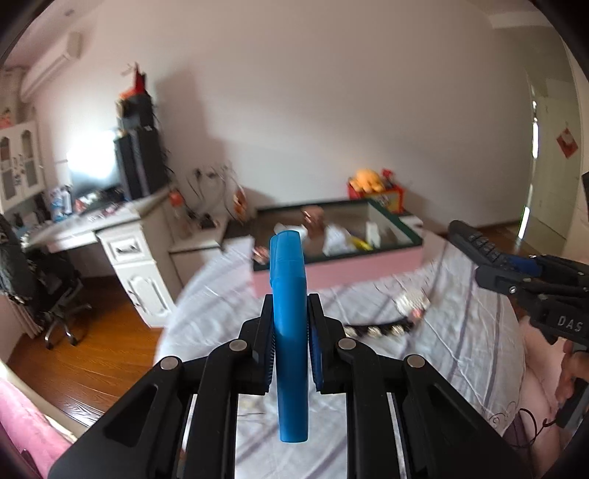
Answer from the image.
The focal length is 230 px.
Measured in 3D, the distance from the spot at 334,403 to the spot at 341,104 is 1462 mm.
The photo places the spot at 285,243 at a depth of 116 mm.
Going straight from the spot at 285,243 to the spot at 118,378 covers 1359 mm.
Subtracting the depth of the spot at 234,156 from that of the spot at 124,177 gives -367 mm.
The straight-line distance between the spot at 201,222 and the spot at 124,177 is 533 mm.
